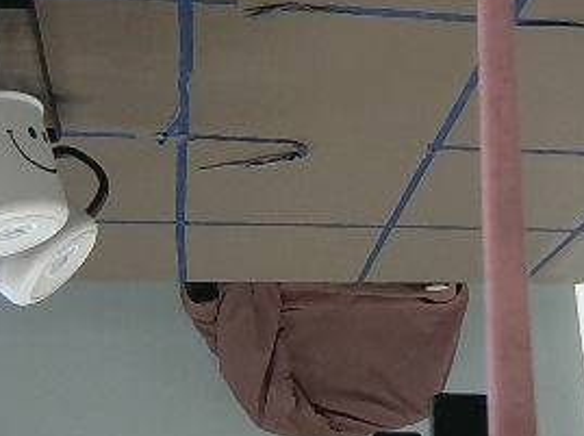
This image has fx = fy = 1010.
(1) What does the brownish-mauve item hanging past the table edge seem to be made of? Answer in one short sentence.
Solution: It seems to be made of fabric.
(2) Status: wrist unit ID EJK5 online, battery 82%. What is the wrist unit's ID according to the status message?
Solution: The ID is EJK5.
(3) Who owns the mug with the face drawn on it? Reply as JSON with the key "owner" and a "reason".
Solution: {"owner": null, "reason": "The photo can't show who owns the mug."}
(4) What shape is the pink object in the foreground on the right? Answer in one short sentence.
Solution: It is a long, narrow, nearly straight strip.
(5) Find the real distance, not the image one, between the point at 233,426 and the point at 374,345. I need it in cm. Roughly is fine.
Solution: 37
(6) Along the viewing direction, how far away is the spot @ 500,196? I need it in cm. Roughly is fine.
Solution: 19
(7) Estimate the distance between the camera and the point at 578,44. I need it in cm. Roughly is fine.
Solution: 77
